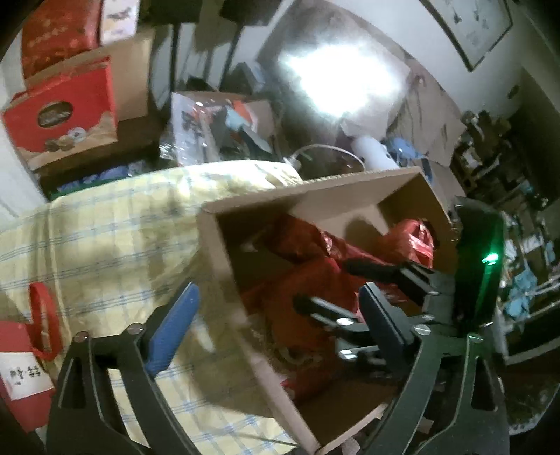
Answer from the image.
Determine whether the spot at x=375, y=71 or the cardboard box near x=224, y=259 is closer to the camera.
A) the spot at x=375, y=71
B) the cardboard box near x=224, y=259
B)
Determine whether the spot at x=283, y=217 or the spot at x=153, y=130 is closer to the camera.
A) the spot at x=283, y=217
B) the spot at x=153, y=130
A)
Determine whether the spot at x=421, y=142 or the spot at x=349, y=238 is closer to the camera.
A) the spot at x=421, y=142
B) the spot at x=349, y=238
B)
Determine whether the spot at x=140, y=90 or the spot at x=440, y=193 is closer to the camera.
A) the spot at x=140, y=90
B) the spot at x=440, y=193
A)
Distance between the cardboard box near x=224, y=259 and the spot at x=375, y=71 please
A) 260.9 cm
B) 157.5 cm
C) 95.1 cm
C)
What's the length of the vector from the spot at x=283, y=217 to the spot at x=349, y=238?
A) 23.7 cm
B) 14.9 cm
B)
